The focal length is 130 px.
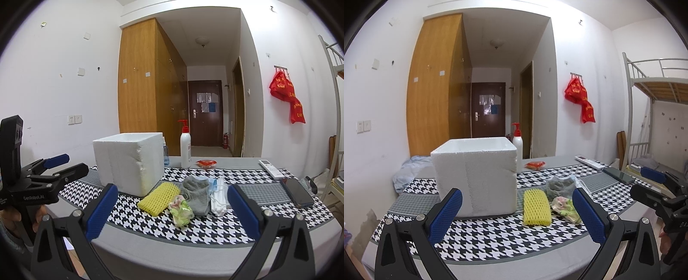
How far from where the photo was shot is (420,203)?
0.288 m

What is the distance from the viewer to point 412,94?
111.0 centimetres

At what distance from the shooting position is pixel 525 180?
479 mm

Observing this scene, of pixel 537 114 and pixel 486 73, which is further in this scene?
pixel 486 73

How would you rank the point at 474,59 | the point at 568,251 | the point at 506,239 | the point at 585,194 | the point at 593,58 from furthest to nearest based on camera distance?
1. the point at 474,59
2. the point at 593,58
3. the point at 506,239
4. the point at 568,251
5. the point at 585,194

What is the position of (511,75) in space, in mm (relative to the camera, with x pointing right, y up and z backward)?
(-150, 2238, -3563)

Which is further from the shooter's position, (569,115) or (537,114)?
(537,114)

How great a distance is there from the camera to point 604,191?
1.183ft

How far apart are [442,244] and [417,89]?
65.13 inches

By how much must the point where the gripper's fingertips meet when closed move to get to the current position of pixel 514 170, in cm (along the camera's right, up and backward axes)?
(-0.4, -0.7, -14.2)

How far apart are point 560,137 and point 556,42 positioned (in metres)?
1.310

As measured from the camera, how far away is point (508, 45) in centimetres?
216.2

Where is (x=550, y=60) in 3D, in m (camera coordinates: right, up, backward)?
(0.454, 1.224, -1.476)

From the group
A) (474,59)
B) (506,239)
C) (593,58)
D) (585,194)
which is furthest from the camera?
(474,59)

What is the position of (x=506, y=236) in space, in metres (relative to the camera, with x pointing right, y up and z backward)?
(-0.021, -0.174, -0.226)

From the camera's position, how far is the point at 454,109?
157.7cm

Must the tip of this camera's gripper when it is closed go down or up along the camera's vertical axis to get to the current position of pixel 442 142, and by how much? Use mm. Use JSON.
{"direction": "up", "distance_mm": 122}

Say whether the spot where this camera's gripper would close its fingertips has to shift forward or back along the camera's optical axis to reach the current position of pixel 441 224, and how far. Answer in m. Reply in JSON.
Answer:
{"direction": "back", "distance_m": 0.063}

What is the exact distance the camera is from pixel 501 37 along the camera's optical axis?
6.000 feet

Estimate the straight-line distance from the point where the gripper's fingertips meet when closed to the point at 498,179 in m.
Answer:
0.142

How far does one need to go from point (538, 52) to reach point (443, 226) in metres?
2.406

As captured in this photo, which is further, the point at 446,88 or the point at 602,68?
the point at 602,68

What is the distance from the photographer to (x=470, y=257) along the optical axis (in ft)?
0.542

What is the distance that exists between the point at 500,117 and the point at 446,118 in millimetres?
2727

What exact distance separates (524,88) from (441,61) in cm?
200.7

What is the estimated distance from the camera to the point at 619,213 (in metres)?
0.246

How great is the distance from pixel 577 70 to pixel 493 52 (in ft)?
6.983
